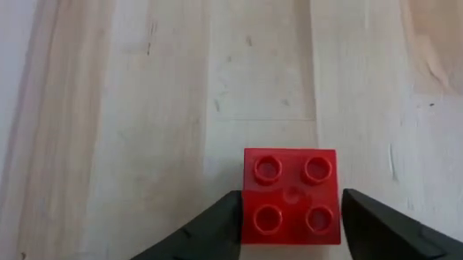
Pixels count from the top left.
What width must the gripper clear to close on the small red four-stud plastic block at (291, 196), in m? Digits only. 0.030
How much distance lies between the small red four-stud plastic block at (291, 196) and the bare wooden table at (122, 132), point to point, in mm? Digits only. 71
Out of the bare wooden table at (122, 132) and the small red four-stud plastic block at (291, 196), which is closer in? small red four-stud plastic block
